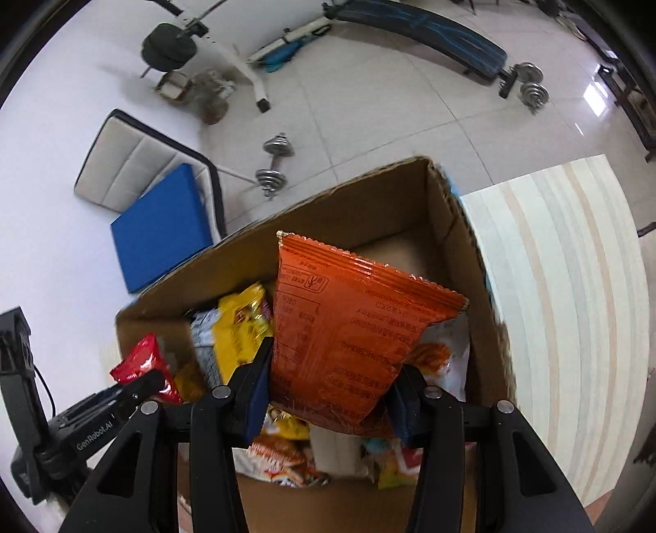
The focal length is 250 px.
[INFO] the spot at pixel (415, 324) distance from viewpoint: 7.5 cm
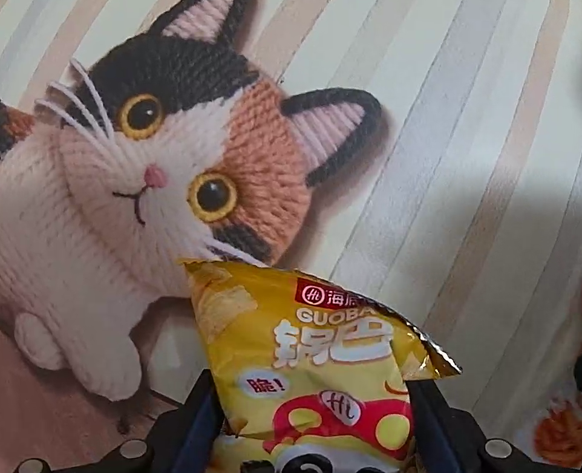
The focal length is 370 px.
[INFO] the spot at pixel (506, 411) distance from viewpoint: 16.9 cm
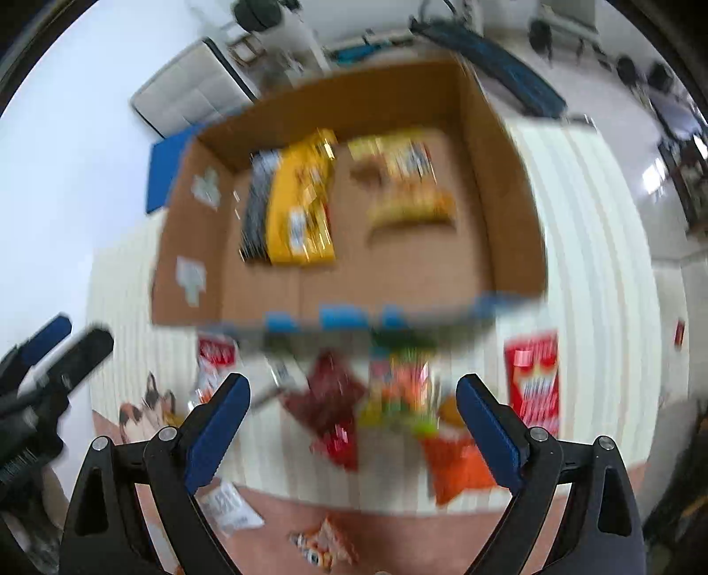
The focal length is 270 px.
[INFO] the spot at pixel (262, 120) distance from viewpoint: 25.9 cm
